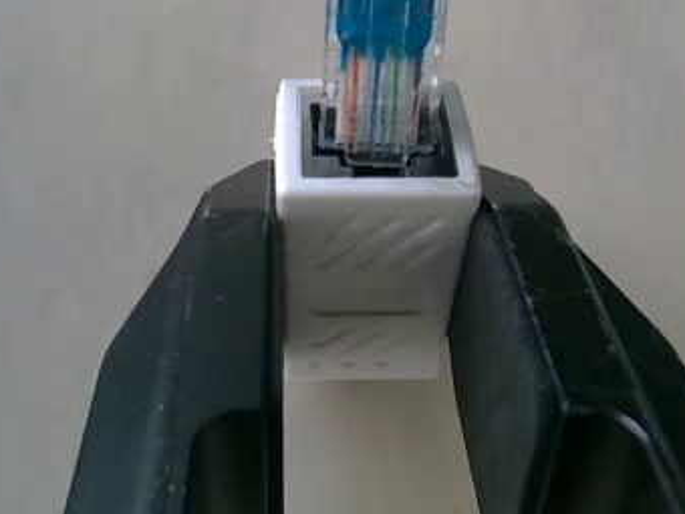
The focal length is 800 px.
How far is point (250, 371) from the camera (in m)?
0.06
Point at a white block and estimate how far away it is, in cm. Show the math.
Pixel: (375, 244)
Opposite edges: (281, 229), (468, 229)
Apparent size = 468 − 281 = 187 px
Real size ≈ 1.9 cm
Distance from the camera = focal length × real size / apparent size = 800 × 1.9 / 187 = 8.1 cm
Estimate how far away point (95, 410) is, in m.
0.06
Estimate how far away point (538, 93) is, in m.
0.13
